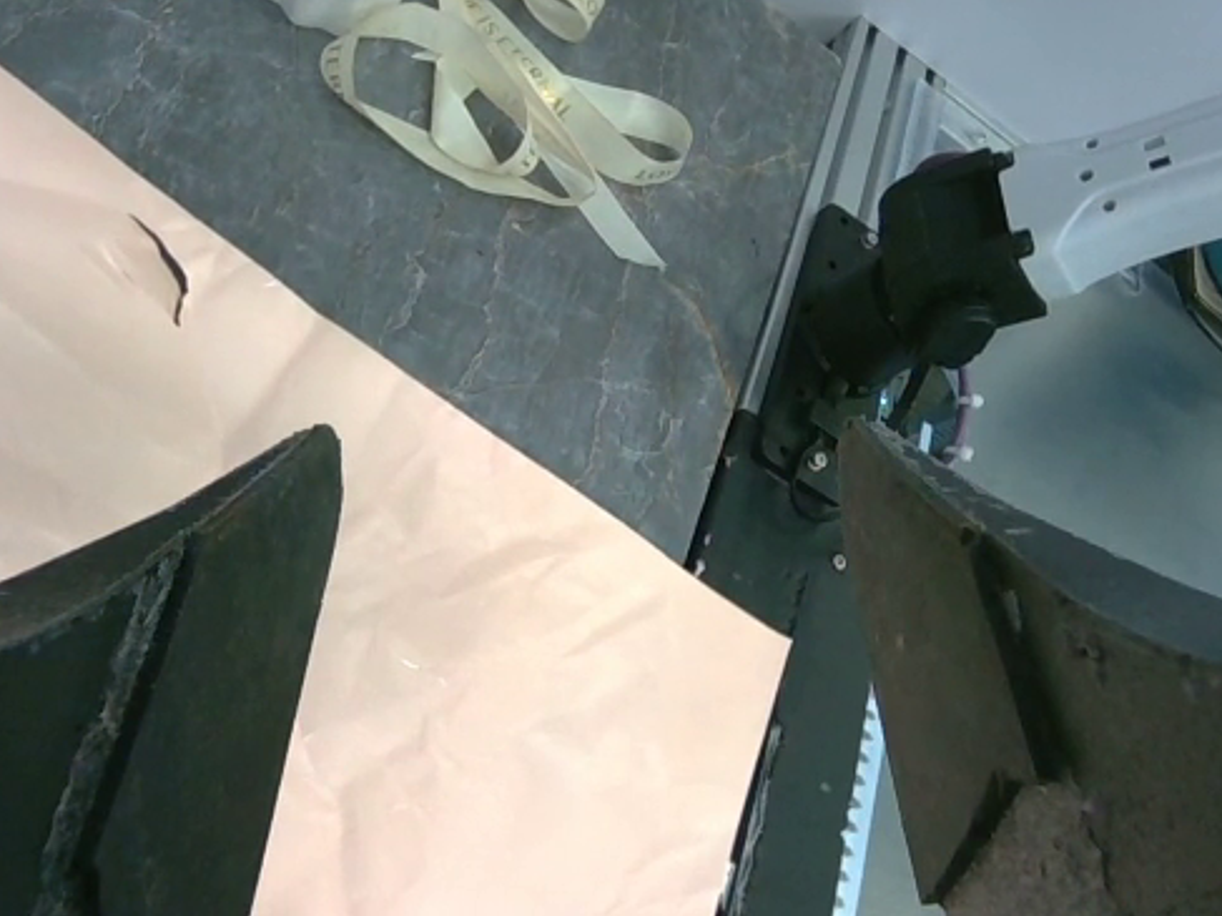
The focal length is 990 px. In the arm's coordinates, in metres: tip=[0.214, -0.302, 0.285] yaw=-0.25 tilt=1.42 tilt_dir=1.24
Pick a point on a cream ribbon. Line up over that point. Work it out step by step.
Cream ribbon: pixel (580, 129)
Spot straight below the gripper: (264, 701)
Gap right in the image ≈ 0.124 m
Gap up in the image ≈ 0.313 m
Image right, in the arm's axes = (cos(yaw), sin(yaw)) = (cos(-0.25), sin(-0.25)) = (0.969, -0.247)
Image up, in the arm's axes = (-sin(yaw), cos(yaw)) = (0.247, 0.969)
Move = gap right · image right + gap up · image up = 0.124 · (0.969, -0.247) + 0.313 · (0.247, 0.969) = (0.197, 0.273) m
Goal = tip + move = (0.214, -0.302) + (0.197, 0.273) = (0.411, -0.029) m
Distance to move = √(0.197² + 0.273²) = 0.337 m
Lined up before the move (within 0.02 m)? 0.337 ≥ 0.02, so no
